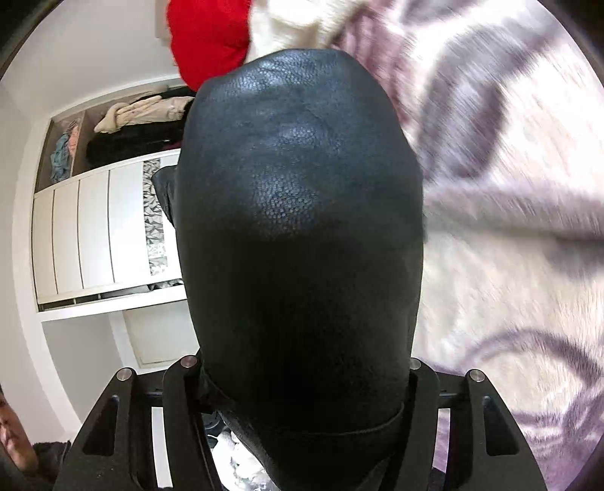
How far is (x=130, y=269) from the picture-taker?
4.794ft

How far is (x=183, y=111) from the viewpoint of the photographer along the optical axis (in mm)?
1676

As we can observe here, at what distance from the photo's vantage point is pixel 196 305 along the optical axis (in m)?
0.069

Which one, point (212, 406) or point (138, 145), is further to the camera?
point (138, 145)

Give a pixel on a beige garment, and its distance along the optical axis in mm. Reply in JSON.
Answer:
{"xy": [139, 111], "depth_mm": 1460}

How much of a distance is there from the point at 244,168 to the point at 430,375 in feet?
0.315

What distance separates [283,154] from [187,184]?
0.031 meters

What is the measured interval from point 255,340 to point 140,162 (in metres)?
2.214

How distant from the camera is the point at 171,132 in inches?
68.68

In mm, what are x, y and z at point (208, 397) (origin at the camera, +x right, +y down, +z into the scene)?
(-36, 53, 71)

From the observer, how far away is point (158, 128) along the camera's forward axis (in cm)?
168.8

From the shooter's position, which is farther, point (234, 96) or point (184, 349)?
point (184, 349)

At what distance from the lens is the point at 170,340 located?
2335mm

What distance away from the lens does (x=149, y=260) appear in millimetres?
1538

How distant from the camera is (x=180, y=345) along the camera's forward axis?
2.375 meters

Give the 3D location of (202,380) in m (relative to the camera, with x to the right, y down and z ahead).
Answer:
(-0.041, 0.050, 0.078)

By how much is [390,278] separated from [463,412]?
0.065 metres

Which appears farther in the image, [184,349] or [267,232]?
[184,349]

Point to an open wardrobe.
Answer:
[94, 226]
